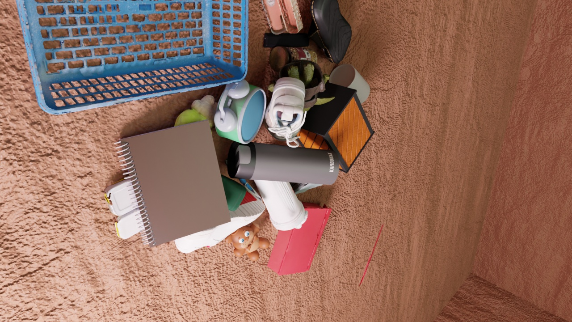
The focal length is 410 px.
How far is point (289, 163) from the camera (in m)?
0.883
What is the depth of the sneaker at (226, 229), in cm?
93.5
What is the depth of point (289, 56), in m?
0.912
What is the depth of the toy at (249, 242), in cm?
102.5
